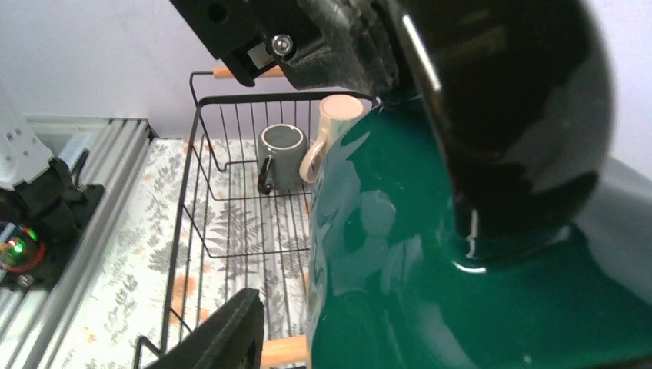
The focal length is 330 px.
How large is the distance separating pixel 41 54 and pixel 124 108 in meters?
0.161

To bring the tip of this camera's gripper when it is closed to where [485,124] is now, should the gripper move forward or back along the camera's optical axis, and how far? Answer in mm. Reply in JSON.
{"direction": "back", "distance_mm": 46}

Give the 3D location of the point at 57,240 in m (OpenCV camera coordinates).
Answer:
(-0.410, 0.080, 0.496)

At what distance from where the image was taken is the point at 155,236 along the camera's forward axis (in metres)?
0.538

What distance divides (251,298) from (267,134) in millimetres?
503

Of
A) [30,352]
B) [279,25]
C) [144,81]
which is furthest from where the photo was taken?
[144,81]

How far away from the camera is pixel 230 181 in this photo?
2.080 ft

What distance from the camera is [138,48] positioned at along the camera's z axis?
631 mm

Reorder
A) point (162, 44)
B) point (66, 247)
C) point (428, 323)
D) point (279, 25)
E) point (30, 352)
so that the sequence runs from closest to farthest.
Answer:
point (428, 323), point (279, 25), point (30, 352), point (66, 247), point (162, 44)

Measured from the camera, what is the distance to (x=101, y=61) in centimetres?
64.2

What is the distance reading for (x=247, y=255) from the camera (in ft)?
1.725

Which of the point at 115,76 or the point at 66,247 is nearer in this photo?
the point at 66,247

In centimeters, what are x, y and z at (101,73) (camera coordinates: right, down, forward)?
(-45.6, -23.0, 66.0)

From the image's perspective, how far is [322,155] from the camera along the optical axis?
1.856 ft

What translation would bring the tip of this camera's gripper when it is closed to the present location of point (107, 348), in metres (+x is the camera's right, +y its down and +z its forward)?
(-0.282, 0.171, 0.320)

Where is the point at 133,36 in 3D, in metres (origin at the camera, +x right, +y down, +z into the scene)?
(-0.364, -0.283, 0.614)

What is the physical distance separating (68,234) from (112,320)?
0.165 metres

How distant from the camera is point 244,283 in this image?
49.3 cm

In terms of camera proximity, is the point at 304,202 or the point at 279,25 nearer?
the point at 279,25

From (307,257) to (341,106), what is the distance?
25.3 centimetres

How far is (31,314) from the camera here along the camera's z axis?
436mm

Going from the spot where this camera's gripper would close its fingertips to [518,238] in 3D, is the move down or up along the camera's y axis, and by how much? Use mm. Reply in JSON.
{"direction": "up", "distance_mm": 25}

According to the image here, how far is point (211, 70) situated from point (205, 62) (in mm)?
18

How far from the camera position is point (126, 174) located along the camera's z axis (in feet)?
2.076

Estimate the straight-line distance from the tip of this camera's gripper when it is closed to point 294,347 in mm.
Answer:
175

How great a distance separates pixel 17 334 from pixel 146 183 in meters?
0.283

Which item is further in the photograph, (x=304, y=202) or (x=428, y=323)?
(x=304, y=202)
